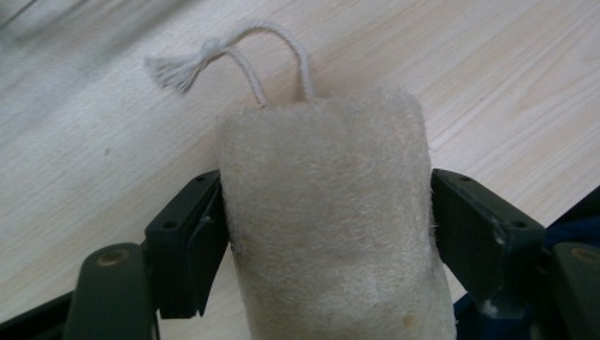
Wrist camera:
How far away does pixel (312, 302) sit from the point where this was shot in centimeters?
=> 7.7 centimetres or so.
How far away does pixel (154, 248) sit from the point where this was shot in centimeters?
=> 6.6 centimetres or so.
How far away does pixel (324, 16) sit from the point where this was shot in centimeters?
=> 11.2 centimetres or so.
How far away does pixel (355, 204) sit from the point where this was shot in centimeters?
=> 7.4 centimetres or so.
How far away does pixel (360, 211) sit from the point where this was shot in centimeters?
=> 7.4 centimetres or so.
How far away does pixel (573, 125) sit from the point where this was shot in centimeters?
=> 15.4 centimetres or so.
